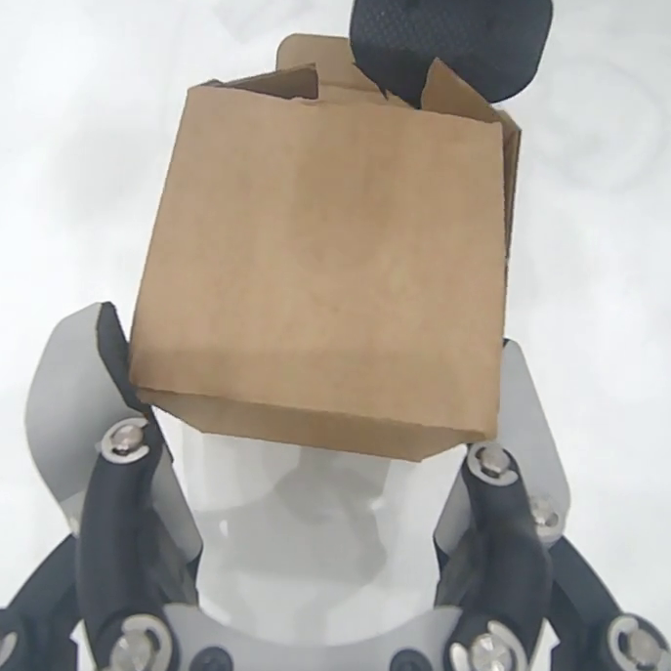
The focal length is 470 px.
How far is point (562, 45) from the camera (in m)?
0.224
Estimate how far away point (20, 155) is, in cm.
20.8
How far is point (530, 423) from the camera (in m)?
0.099
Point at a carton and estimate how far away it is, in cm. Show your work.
Location: (325, 238)
Edges: (149, 243), (505, 293)
Span in the image = sqrt((505 - 149)^2 + (293 - 243)^2) = 359 px
Actual span: about 7.9 cm
Depth = focal length * actual span / span in the image = 470 * 7.9 / 359 = 10.3 cm
